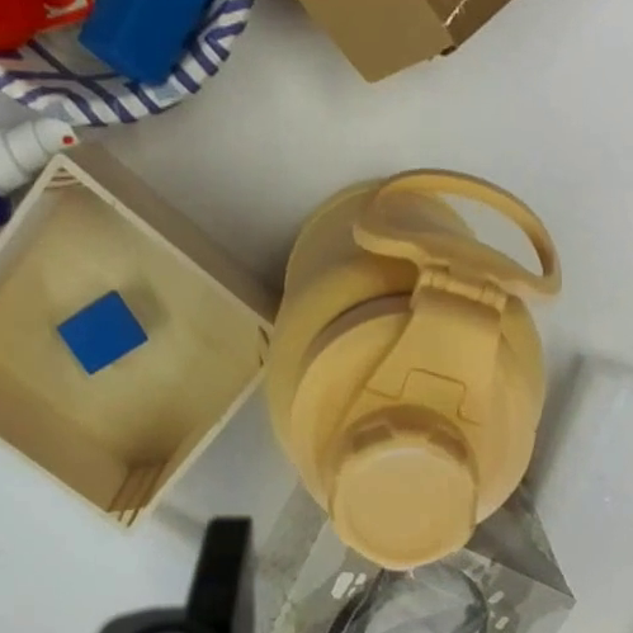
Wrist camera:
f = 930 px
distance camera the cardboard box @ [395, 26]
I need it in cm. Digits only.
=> 38.7
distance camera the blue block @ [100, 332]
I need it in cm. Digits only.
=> 46.0
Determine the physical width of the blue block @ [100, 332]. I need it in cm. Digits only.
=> 3.6
